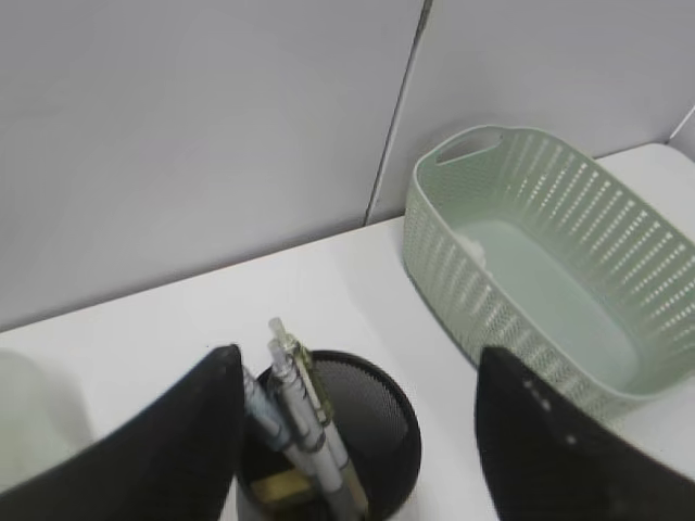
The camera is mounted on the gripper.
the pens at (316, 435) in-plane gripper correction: Left: 0.018 meters; down: 0.099 meters.
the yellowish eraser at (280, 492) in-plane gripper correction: Left: 0.036 meters; down: 0.132 meters.
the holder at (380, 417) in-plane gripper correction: Right: 0.013 meters; down: 0.103 meters.
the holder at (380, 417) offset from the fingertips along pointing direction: 0.121 meters.
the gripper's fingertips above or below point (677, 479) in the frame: Above.
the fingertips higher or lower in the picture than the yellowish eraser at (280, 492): Higher.
